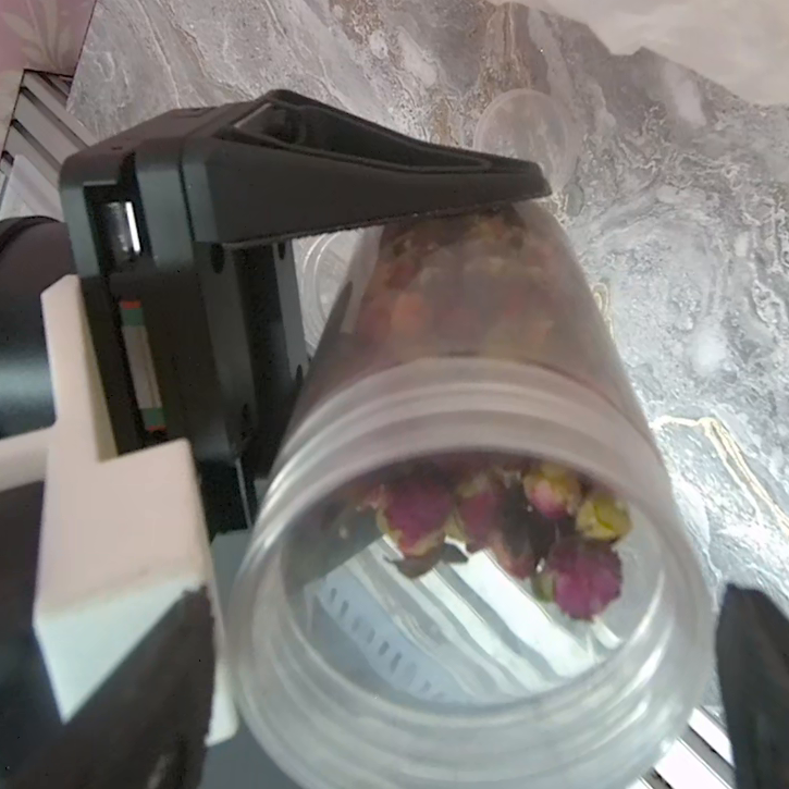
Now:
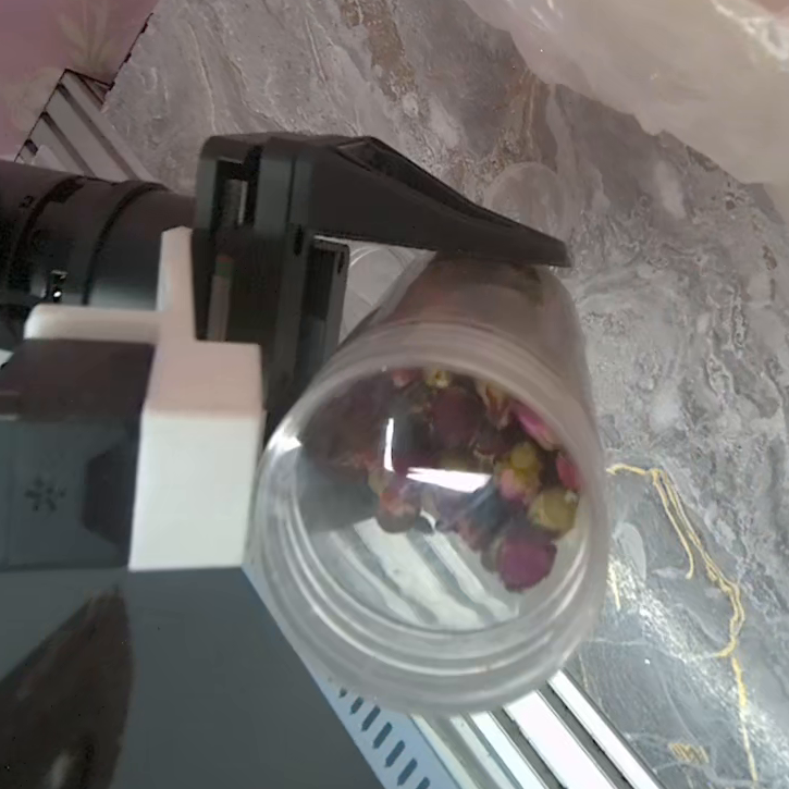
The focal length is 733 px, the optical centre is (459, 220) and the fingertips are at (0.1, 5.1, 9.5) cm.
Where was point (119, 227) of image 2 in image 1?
out of view
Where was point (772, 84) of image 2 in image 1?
out of view
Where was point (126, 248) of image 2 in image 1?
[11, 313]
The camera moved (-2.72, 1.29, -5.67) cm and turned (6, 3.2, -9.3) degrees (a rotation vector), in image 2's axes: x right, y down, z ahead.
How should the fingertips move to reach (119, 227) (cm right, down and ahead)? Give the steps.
Same point in image 1: out of view, so can't triangulate
Estimated depth ≈ 21.6 cm
Right of the camera = (x − centre x) × depth / focal length = (119 − 459) × 21.6 / 733 = -10.0 cm
Down from the camera = (y − centre y) × depth / focal length = (227 − 220) × 21.6 / 733 = 0.2 cm
Offset = (right, down, depth) − fingertips = (-10.0, 0.2, 21.6) − (0.1, 5.1, 9.5) = (-10.1, -4.9, 12.1) cm
Between the fingers? no
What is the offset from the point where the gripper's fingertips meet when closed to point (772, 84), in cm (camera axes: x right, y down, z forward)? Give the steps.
Same point in image 1: out of view, so can't triangulate
Estimated depth ≈ 14.0 cm
Right of the camera ≈ 6.0 cm
Down from the camera ≈ -2.4 cm
Offset = (right, down, depth) − fingertips = (6.0, -2.4, 14.0) − (0.1, 5.1, 9.5) = (5.9, -7.5, 4.5) cm
Between the fingers? no
